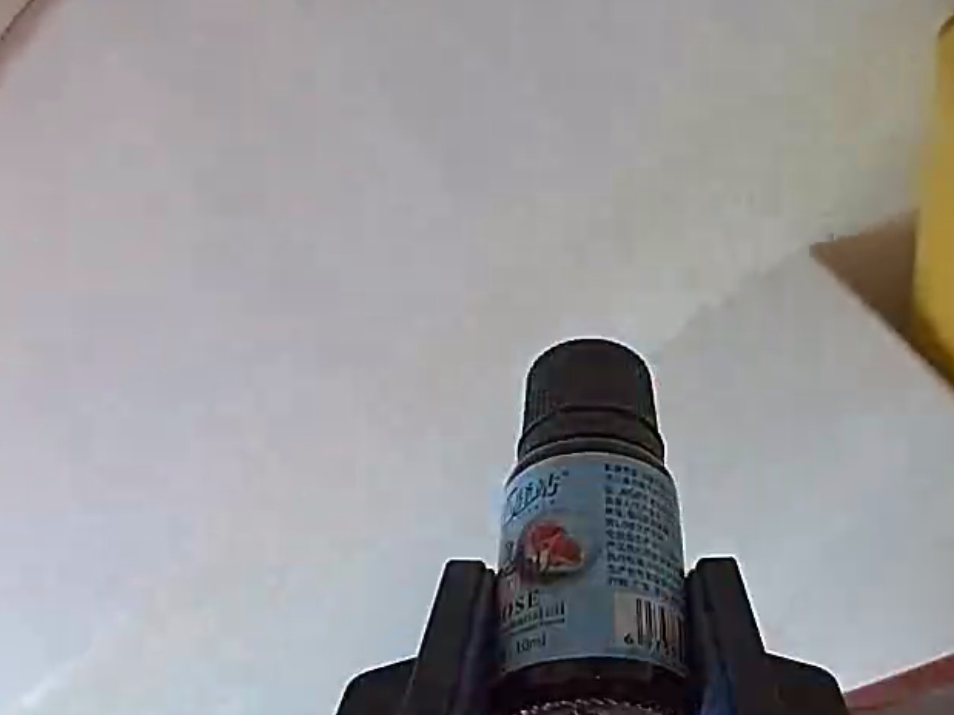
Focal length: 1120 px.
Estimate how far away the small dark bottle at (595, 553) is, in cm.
10.8
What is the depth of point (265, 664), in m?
0.927
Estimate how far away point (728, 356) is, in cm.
86.7
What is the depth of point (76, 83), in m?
0.812
